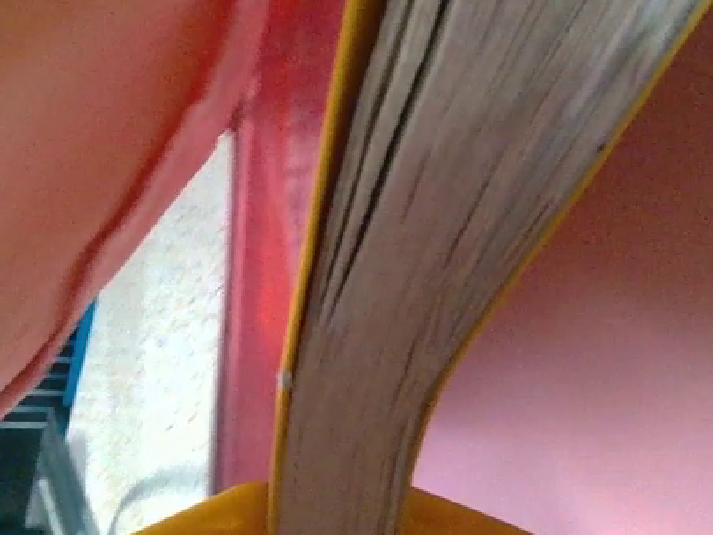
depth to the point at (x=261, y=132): 27.6 cm
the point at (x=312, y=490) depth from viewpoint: 6.4 cm
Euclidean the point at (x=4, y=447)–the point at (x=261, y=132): 54.6 cm
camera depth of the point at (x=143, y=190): 19.0 cm
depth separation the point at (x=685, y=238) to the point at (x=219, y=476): 6.4 cm
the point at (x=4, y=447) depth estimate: 66.0 cm
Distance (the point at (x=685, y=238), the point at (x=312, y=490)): 14.1 cm
